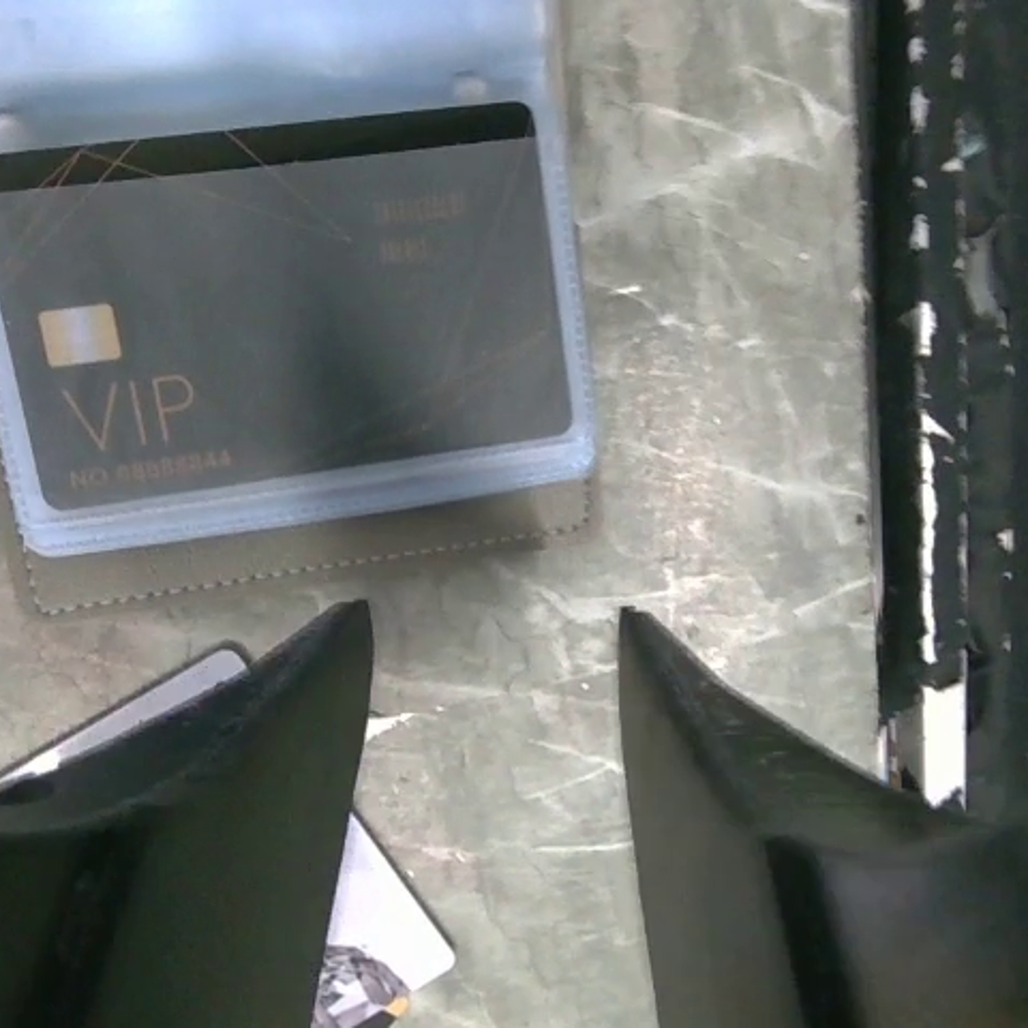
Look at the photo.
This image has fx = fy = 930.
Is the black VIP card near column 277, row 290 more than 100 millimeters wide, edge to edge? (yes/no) No
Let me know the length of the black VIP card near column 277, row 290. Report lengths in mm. 85 millimeters
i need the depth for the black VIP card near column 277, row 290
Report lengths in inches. 5.7 inches
